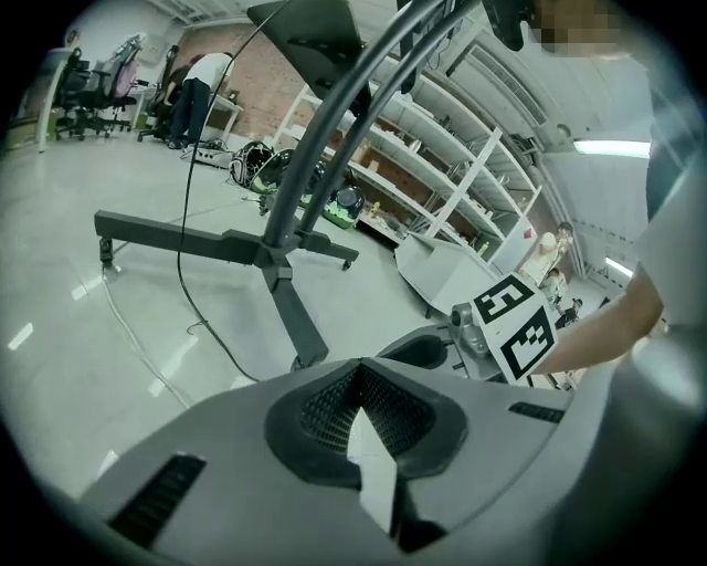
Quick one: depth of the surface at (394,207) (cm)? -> 228.4 centimeters
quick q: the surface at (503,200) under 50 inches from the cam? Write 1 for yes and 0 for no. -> 0
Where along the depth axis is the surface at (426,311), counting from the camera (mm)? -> 925 millimeters
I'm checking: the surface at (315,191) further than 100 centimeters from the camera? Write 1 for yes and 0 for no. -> 0
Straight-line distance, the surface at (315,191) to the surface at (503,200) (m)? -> 2.568 meters
